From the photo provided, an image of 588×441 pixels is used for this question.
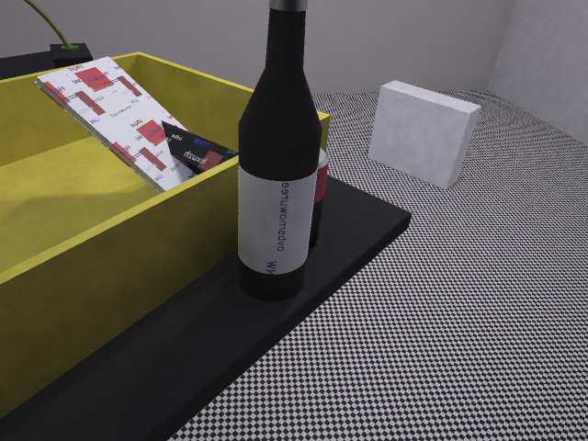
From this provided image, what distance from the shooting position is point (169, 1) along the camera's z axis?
259.2cm

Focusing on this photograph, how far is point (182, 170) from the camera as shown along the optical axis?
564mm

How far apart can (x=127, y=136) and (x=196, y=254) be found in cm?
17.0

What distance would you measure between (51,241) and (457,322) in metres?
1.286

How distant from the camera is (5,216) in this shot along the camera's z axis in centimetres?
55.9

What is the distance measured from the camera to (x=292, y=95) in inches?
14.32

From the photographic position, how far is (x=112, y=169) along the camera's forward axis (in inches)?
26.51

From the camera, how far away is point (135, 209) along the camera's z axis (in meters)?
0.392

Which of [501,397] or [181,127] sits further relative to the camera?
[501,397]

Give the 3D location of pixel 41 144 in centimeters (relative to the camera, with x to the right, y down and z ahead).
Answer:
(-39.5, -11.9, 69.4)

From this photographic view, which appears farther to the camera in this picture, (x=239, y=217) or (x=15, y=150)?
(x=15, y=150)

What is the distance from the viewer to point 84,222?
0.561 meters

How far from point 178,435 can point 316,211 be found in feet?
2.741

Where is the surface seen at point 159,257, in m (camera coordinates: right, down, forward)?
(-0.131, 0.036, 0.432)

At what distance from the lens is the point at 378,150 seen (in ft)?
7.651

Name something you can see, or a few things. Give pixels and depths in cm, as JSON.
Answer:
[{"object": "bottle", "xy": [277, 163], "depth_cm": 38.1}, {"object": "book", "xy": [118, 118], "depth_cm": 53.5}]

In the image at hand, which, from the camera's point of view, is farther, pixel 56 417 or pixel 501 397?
pixel 501 397

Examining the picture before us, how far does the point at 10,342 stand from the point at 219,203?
0.225 meters
